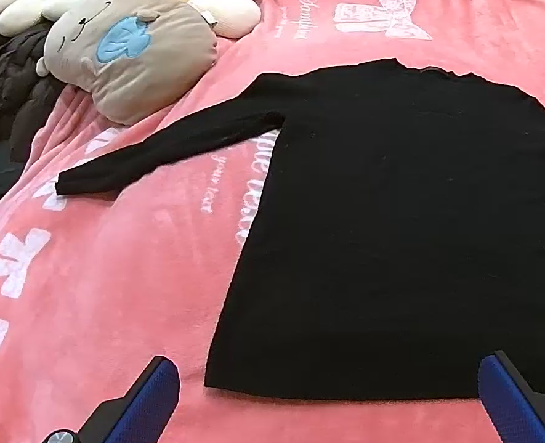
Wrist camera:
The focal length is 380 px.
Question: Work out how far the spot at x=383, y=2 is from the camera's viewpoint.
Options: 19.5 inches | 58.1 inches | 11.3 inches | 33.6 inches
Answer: 33.6 inches

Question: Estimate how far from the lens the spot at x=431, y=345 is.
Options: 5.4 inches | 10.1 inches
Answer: 10.1 inches

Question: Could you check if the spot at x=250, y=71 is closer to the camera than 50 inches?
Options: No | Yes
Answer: Yes

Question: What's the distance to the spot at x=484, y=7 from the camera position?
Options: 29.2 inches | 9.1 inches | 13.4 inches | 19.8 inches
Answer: 29.2 inches

